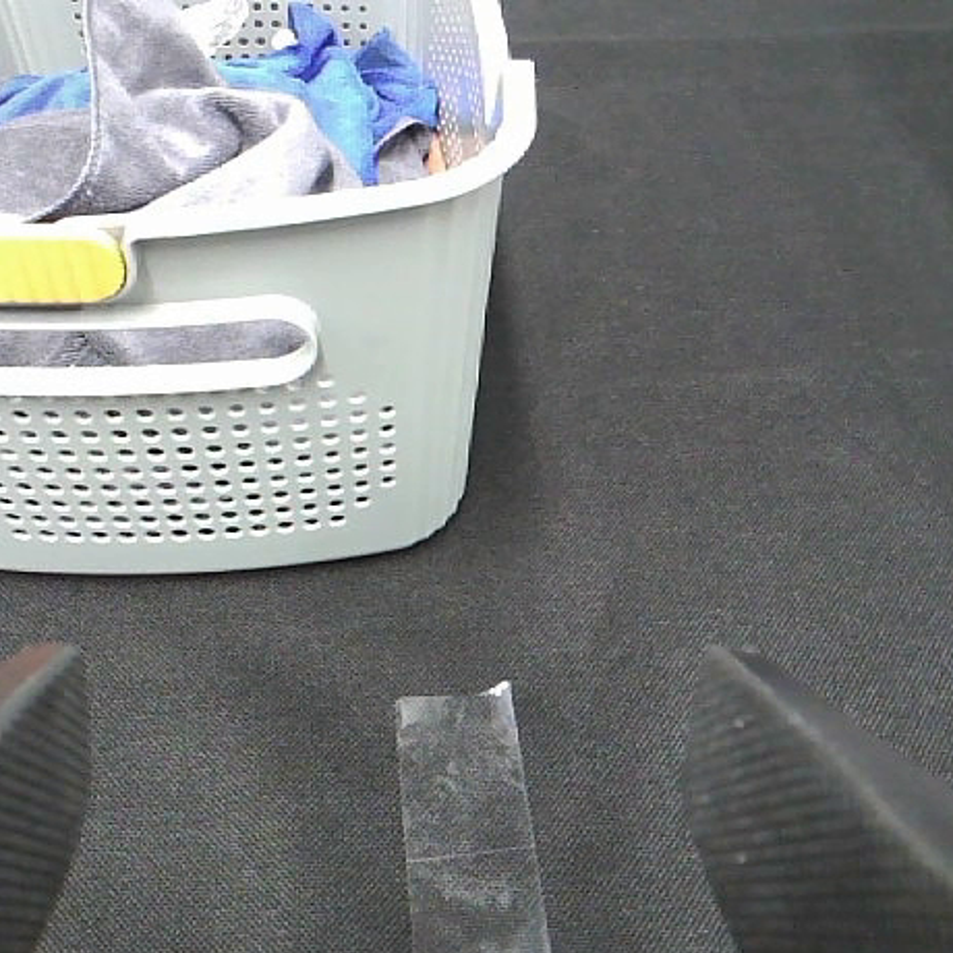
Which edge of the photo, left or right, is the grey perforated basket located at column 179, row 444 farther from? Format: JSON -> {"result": "right"}
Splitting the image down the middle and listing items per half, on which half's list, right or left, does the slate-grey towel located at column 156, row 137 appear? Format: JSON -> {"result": "left"}
